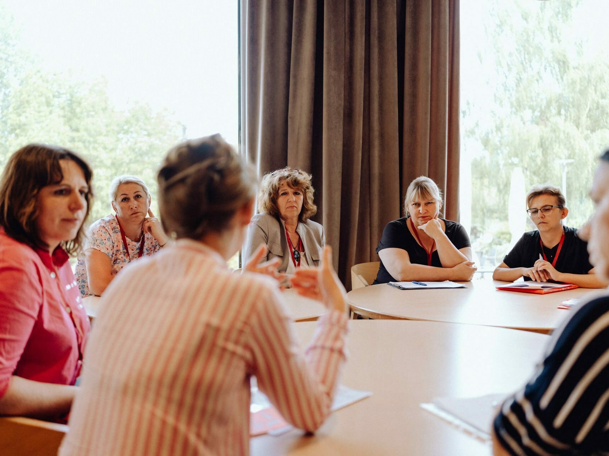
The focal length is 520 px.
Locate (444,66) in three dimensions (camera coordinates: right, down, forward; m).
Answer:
(1.07, -1.24, 4.00)

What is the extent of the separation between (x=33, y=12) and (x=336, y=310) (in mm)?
3572

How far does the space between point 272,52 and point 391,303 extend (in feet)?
7.38

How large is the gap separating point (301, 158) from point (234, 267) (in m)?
1.02

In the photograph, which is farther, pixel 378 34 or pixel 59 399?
pixel 378 34

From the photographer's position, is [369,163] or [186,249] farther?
[369,163]

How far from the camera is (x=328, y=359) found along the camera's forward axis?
90 cm

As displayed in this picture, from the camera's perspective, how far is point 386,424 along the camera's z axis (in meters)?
1.05

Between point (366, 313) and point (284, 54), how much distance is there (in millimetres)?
2301

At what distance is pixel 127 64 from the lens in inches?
145

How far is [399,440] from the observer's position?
99 cm

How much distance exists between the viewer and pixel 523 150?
439cm

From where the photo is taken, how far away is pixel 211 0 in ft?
12.7

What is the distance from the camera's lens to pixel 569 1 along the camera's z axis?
14.1 feet

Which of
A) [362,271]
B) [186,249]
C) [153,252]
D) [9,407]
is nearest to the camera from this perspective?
[186,249]

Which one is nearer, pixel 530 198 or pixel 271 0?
pixel 530 198

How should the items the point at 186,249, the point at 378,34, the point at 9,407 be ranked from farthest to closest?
1. the point at 378,34
2. the point at 9,407
3. the point at 186,249

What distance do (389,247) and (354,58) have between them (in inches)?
60.6

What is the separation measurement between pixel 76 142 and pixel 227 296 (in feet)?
10.8

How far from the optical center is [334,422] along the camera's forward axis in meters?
1.05

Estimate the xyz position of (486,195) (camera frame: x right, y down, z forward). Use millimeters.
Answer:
(1532, -275, 4413)

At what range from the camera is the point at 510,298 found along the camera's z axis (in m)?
2.42

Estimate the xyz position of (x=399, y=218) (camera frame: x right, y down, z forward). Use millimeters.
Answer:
(713, -74, 3907)
